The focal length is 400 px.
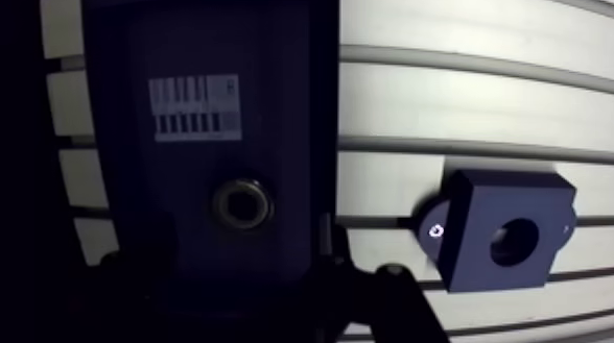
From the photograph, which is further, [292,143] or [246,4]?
[292,143]

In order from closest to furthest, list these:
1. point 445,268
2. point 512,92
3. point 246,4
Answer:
point 246,4 → point 512,92 → point 445,268

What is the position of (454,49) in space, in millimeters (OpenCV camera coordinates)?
(79, -66, 198)

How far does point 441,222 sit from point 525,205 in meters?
0.05

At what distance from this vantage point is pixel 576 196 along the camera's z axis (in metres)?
0.23

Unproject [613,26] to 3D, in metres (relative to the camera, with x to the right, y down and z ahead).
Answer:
(0.193, -0.094, 0.186)

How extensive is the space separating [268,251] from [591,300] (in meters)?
0.28

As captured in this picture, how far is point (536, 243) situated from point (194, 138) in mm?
213

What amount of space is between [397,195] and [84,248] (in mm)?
218

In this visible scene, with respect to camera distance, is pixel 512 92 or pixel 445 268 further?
pixel 445 268

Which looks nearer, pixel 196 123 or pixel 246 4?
pixel 246 4

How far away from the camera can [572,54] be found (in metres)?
0.20

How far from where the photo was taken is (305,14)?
0.614 feet

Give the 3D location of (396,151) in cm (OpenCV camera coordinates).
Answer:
(5.0, -1.1, 22.3)

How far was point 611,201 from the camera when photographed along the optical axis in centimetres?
23.2

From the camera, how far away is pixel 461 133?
216 millimetres

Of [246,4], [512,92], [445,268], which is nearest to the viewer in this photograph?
[246,4]

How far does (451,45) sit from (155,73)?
6.26 inches

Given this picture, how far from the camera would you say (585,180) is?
0.23 metres

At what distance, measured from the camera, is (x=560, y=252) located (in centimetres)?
24.9

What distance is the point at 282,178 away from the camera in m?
0.22

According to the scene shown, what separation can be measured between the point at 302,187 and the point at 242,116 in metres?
0.05

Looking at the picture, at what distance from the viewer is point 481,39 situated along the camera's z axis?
7.68 inches
